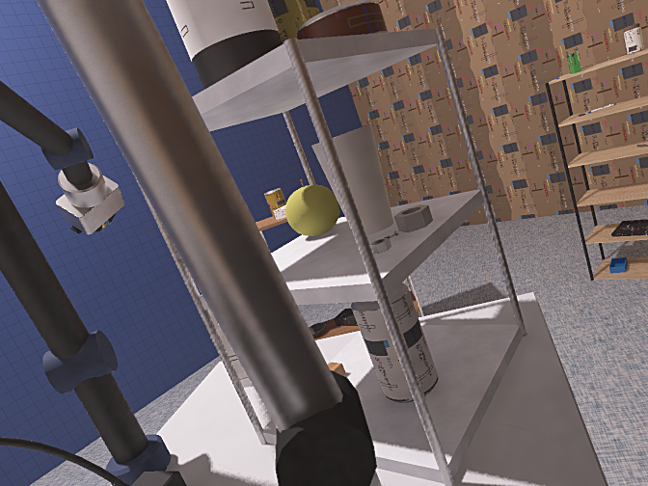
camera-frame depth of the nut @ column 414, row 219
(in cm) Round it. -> 44
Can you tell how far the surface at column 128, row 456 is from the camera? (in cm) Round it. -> 56
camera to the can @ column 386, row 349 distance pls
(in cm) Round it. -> 48
